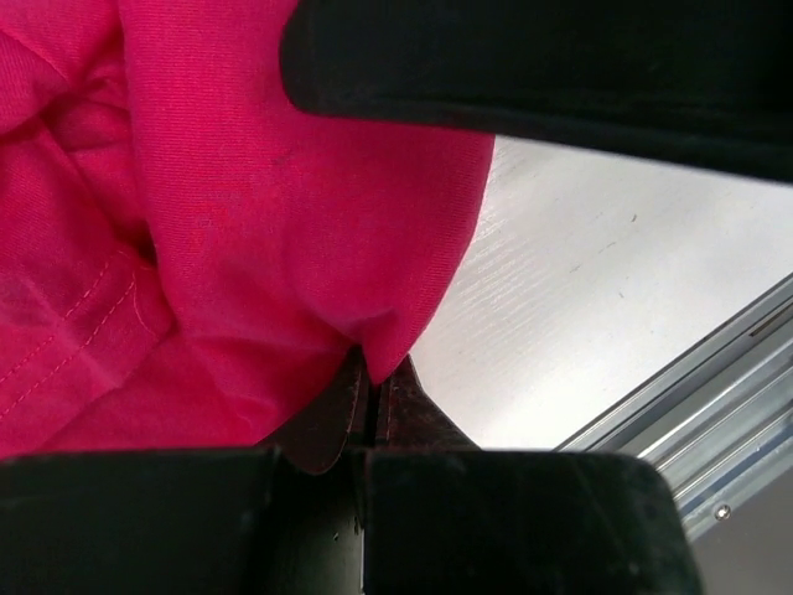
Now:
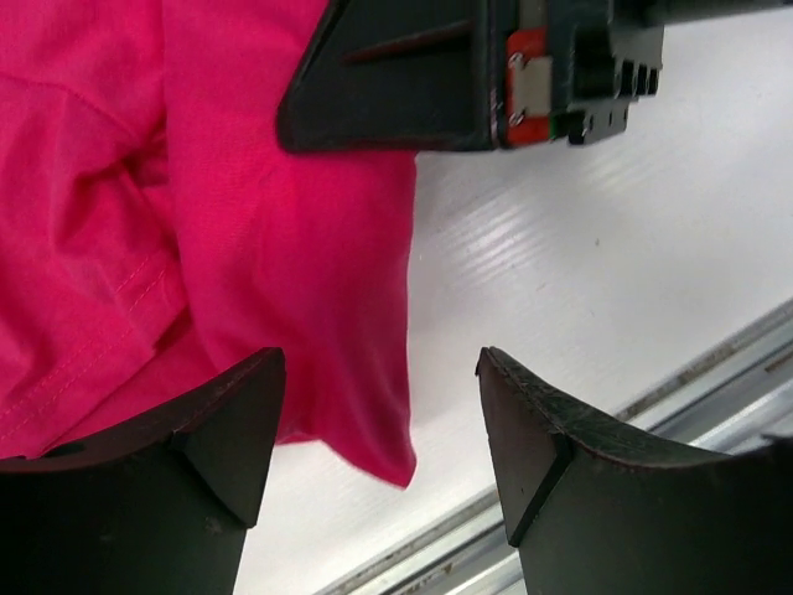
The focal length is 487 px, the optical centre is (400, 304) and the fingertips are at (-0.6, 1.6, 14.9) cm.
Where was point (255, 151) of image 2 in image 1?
[259, 110]
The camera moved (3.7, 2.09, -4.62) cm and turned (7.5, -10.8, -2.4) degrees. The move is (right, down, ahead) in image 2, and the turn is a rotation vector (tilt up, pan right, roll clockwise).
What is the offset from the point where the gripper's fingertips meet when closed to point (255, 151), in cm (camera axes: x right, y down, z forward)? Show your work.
In image 1: (259, 110)
Lens distortion: small
Without the rotation = (259, 110) rotated by (-7.5, 10.8, 2.4) degrees = (364, 182)
Shift in x = 364 - 255 = 109 px
Pixels from centre = 364 - 400 = -36 px
Depth = (focal length * move right - pixels from centre * move ahead) / shift = (487 * 3.7 - (-36) * (-4.62)) / 109 = (1801.9 - 166.32) / 109 = 1635.58 / 109 = 15.0 cm
Right of the camera = (x - centre x) * depth / focal length = (255 - 400) * 15.0 / 487 = -4.5 cm
Down from the camera = (y - centre y) * depth / focal length = (151 - 304) * 15.0 / 487 = -4.7 cm
From the fingertips = (right, down, depth) - fingertips = (-4.5, -4.7, 15.0) - (-0.6, 1.6, 14.9) = (-3.9, -6.3, 0.1) cm
Between the fingers? no
